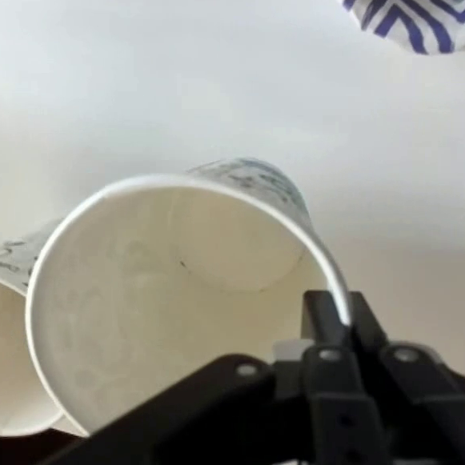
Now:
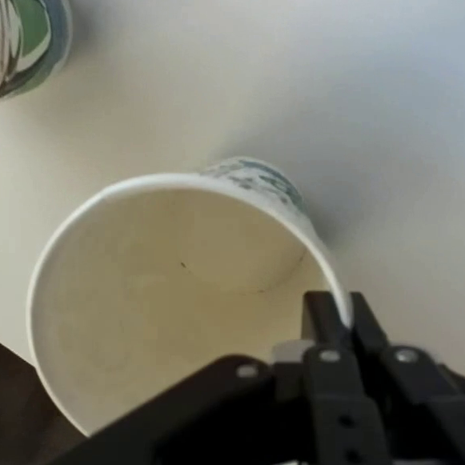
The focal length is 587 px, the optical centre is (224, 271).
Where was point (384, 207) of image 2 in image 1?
[394, 280]
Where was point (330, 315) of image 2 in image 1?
on the gripper
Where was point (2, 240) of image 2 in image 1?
hidden
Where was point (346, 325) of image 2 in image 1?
on the gripper
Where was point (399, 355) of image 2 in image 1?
on the gripper
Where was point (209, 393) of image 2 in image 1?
on the gripper
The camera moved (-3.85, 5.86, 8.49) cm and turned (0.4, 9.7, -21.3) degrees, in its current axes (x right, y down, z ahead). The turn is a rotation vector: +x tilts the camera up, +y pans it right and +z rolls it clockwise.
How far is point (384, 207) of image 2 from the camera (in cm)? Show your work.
Match in image 1: (394, 280)
Lens distortion: small
Corrected for the turn = (394, 280) rotated by (-0.4, -9.7, 21.3) degrees = (278, 325)
Parallax in y = 325 - 207 = 118 px
Pixels from centre = 325 - 271 = 54 px
Depth = (focal length × move down - pixels from centre × move ahead) / parallax = (587 × 5.86 - 54 × 8.49) / 118 = (3439.82 - 458.46) / 118 = 2981.36 / 118 = 25.3 cm
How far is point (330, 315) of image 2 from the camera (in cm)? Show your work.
Match in image 1: it moves with the camera, so can't triangulate
Depth by eye ≈ 15.0 cm
